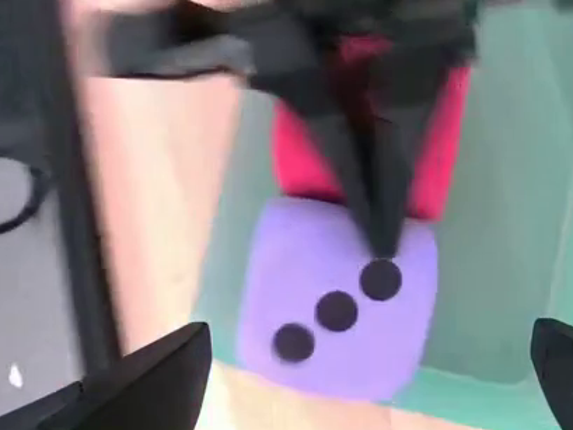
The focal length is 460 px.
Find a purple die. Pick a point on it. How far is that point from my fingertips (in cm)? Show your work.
Where the fingertips would meet: pixel (370, 336), depth ≈ 11.0 cm
Purple die: pixel (339, 306), depth ≈ 18.2 cm
Forward = object depth − fingertip depth = 18.2 − 11.0 = 7.2 cm
Right of the fingertips ≈ -0.6 cm
Down from the fingertips ≈ 0.1 cm
Total distance = √(forward² + right² + down²) = √(7.2² + (-0.6)² + 0.1²) = 7.2 cm
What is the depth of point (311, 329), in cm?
18.3
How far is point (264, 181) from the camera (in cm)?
27.8
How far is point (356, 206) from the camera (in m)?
0.168
